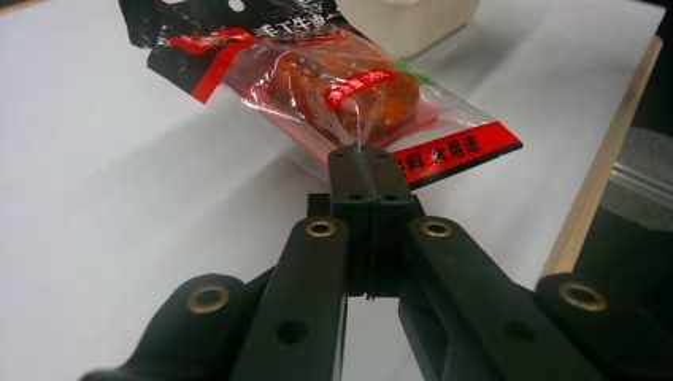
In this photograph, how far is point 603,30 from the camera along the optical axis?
0.325 metres

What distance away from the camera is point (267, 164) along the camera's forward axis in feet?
0.707

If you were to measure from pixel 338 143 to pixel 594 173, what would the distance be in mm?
184

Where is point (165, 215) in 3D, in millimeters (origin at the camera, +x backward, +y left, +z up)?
(-191, 94, -14)

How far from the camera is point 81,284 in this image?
0.541 feet

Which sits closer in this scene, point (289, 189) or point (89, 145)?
point (289, 189)

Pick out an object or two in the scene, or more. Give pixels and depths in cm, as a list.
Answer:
- pale holder (405, 19): 24.8 cm

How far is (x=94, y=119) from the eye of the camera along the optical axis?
9.61 inches

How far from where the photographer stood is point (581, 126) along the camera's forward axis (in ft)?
0.789

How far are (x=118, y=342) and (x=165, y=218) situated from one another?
65 mm

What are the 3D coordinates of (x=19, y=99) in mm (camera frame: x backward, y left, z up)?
(-260, 240, 69)

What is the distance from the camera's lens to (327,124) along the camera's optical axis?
0.409 feet

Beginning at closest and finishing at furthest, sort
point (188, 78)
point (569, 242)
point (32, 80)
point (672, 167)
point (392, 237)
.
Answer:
point (392, 237) < point (188, 78) < point (569, 242) < point (32, 80) < point (672, 167)

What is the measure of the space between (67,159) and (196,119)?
83 millimetres

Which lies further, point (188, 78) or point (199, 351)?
point (188, 78)

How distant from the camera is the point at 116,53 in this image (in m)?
0.302

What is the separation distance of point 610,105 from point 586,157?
70 mm

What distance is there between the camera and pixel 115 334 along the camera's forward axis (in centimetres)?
15.1
